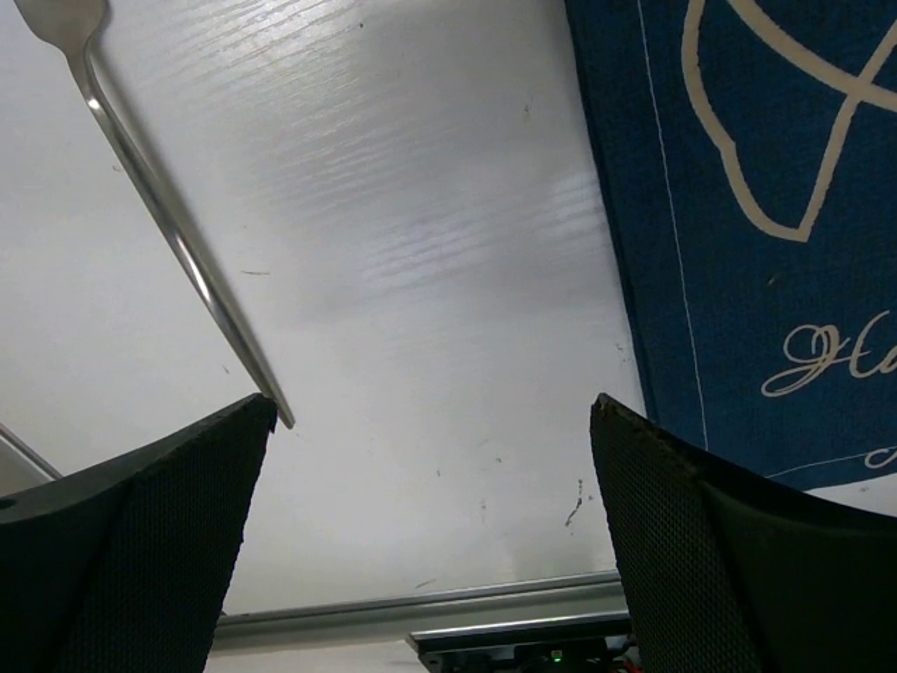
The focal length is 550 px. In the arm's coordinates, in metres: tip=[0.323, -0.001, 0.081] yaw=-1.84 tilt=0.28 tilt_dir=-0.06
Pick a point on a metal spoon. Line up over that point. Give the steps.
Metal spoon: at (70, 24)
Where the gripper would land: (444, 276)
Offset right in the image ≈ -0.109 m
Offset up in the image ≈ 0.083 m
Image right, in the arm's axes = (cos(yaw), sin(yaw)) = (cos(-1.84), sin(-1.84)) = (-0.266, -0.964)
Image up, in the arm's axes = (-sin(yaw), cos(yaw)) = (0.964, -0.266)
Move = offset right * image right + offset up * image up = -0.109 * (-0.266, -0.964) + 0.083 * (0.964, -0.266) = (0.109, 0.083) m
Target = tip + move = (0.323, -0.001) + (0.109, 0.083) = (0.432, 0.082) m
Distance to move = sqrt(0.109^2 + 0.083^2) = 0.137 m
Lined up to begin with (within 0.02 m)? 0.137 >= 0.02, so no
